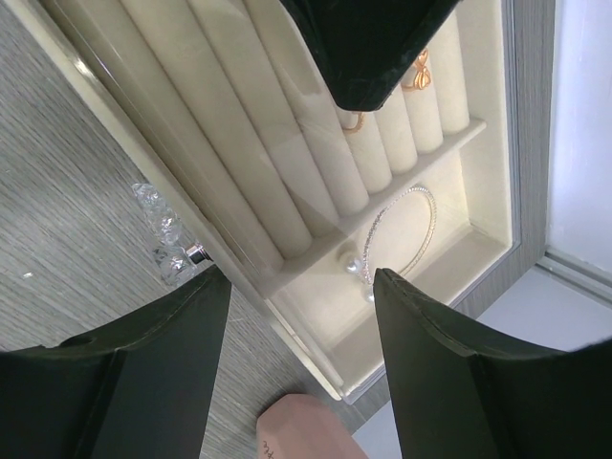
Which is the more distant of the spot at [307, 229] and the spot at [92, 340]? -> the spot at [307, 229]
please estimate depth for the spot at [485, 439]
Report lengths in inches. -> ~2.5 inches
How far is the spot at [48, 207] from the spot at [410, 244]? Report lengths in inches. -> ~7.2 inches
please estimate depth for the spot at [410, 244]
Report lengths in inches. -> ~8.1 inches
Is the spot at [185, 301] at a shallower depth than the spot at [318, 227]? -> yes
How far away from the viewer does the spot at [48, 207] sit? Report lengths in inches. -> ~6.9 inches
Between the spot at [318, 227] and the spot at [92, 340], how far is it? Report lengths in inches. -> ~3.8 inches
